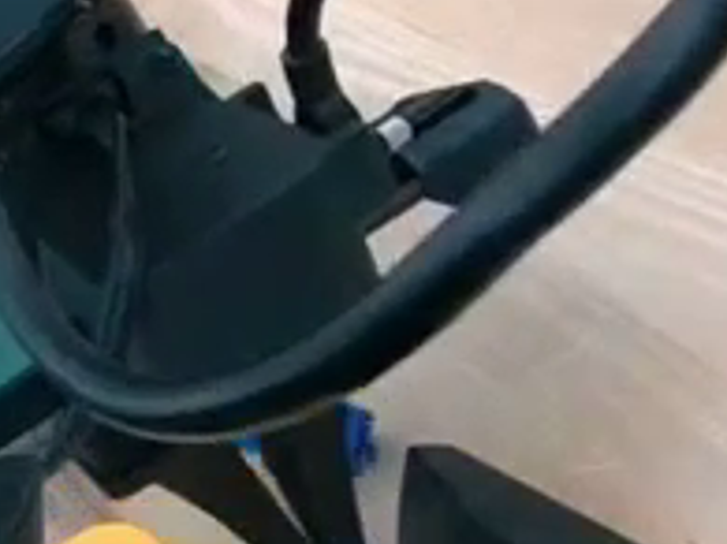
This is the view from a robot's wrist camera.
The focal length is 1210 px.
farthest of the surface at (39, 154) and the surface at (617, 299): surface at (617, 299)
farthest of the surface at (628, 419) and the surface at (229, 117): surface at (628, 419)
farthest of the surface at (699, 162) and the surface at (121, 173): surface at (699, 162)
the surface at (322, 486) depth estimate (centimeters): 28.7
